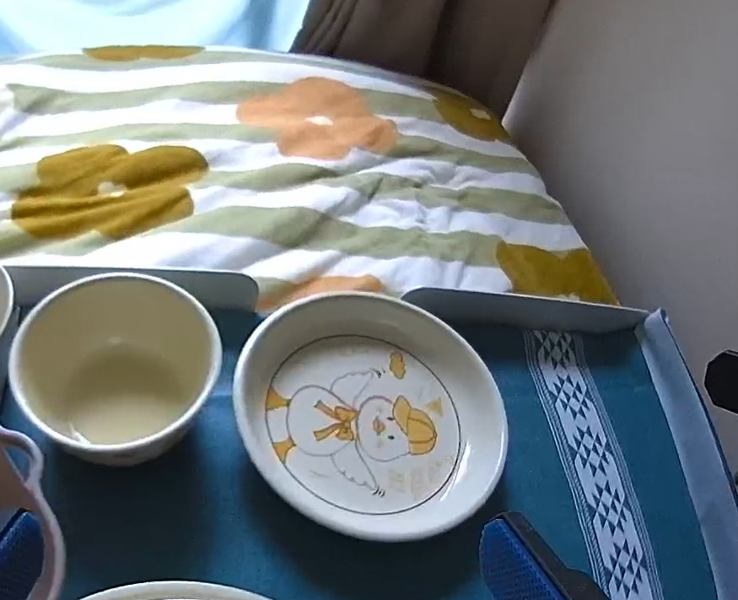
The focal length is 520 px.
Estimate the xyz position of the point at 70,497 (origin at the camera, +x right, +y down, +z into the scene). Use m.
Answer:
(-0.157, 0.104, 0.229)

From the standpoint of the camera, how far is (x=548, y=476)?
340 millimetres

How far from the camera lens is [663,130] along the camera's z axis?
78.7cm

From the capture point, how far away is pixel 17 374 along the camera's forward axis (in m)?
0.21

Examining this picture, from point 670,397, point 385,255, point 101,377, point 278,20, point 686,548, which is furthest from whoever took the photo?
point 278,20

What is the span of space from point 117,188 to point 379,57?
771 millimetres

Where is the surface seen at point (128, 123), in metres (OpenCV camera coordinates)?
(-0.386, -0.309, 0.771)

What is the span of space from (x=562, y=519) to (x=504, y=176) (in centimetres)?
76.6

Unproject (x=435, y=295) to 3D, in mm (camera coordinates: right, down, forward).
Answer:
(50, -4, 385)

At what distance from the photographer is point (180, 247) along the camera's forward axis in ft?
1.98

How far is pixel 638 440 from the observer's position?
1.287 ft

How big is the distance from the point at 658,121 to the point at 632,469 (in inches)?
27.55

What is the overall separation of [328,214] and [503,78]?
2.439 ft

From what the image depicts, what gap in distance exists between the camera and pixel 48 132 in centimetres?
70.9

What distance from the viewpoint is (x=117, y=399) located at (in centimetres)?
26.9

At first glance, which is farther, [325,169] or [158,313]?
[325,169]

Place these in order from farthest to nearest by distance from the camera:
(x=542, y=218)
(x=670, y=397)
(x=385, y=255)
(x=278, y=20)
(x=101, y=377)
(x=278, y=20) → (x=542, y=218) → (x=385, y=255) → (x=670, y=397) → (x=101, y=377)

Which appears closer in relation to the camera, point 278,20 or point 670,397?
point 670,397

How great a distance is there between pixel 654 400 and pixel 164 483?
42.4 cm

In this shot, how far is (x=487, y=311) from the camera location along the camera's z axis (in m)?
0.41

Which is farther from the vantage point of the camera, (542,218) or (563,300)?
(542,218)

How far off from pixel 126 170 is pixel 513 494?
25.86 inches

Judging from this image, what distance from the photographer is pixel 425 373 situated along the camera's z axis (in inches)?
13.96
